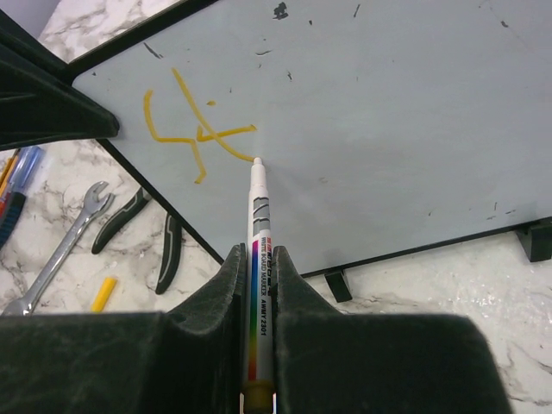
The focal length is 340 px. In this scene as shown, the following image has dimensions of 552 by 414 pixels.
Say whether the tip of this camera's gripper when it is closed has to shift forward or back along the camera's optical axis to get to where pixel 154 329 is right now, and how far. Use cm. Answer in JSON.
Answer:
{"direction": "back", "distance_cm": 10.9}

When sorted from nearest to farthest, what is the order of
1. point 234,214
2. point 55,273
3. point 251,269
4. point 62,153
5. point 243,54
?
1. point 251,269
2. point 243,54
3. point 234,214
4. point 55,273
5. point 62,153

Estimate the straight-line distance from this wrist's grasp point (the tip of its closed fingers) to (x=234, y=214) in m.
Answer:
0.077

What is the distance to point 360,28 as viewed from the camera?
138 mm

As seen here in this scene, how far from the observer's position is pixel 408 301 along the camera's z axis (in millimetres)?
261

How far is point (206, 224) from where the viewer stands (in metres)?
0.228

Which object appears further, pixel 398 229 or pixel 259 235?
pixel 398 229

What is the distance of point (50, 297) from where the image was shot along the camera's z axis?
41.1cm

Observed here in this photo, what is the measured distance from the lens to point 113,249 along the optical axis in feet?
1.301

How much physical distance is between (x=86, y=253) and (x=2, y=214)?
18.1 cm

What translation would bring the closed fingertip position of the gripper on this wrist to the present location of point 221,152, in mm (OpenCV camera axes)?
(-26, -51, 36)

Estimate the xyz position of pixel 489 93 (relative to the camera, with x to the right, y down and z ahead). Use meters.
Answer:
(0.101, -0.055, 0.159)

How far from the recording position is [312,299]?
0.089 meters

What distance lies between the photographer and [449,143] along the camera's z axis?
181 millimetres

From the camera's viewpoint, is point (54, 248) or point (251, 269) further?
point (54, 248)

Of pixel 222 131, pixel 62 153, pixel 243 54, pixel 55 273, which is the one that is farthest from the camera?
pixel 62 153

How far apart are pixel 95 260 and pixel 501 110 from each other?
0.421m

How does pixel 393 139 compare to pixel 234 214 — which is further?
pixel 234 214

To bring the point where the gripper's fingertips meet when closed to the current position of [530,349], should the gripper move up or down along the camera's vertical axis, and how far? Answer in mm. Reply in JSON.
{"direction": "down", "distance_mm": 75}

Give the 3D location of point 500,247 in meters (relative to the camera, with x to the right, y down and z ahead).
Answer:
(0.165, 0.029, 0.249)

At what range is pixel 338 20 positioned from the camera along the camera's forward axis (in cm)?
13.6

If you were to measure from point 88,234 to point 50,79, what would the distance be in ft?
1.034

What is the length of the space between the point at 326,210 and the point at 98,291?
303 millimetres

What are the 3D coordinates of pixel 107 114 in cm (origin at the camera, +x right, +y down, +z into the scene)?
(-8.5, -4.7, 16.5)

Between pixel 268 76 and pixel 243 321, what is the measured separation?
10.8 cm

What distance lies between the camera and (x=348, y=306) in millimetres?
277

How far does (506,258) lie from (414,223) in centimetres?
8.1
